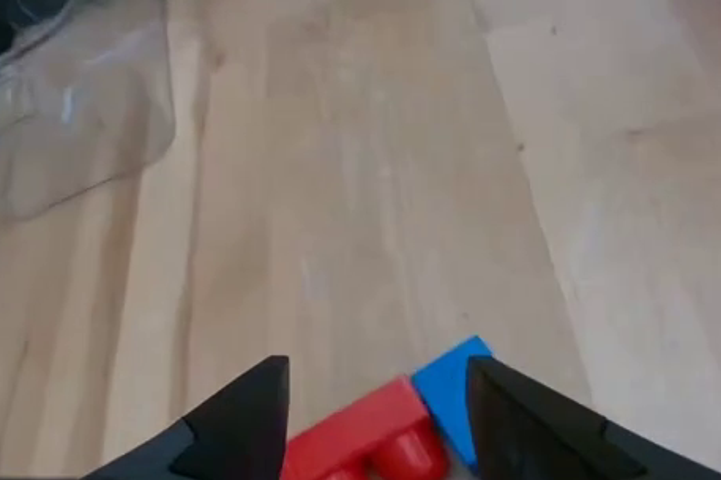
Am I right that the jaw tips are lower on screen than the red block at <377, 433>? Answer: No.
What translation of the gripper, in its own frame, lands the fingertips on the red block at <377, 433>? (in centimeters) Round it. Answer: Using the gripper's own axes, the move from the fingertips to the red block at <377, 433> is 1 centimeter right, 6 centimeters down and 7 centimeters forward.
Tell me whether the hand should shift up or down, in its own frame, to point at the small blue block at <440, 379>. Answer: In the end effector's frame, the vertical direction toward the small blue block at <440, 379> is down.
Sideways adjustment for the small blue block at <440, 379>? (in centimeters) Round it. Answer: To be in line with the small blue block at <440, 379>, the fingertips should slide 3 centimeters right.
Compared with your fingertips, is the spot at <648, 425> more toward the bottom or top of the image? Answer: The spot at <648, 425> is closer to the bottom edge than the fingertips.
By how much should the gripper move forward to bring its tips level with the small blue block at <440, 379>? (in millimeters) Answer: The fingertips would draw even with the small blue block at <440, 379> after a forward move of 72 millimeters.
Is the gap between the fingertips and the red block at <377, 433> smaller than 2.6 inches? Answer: no
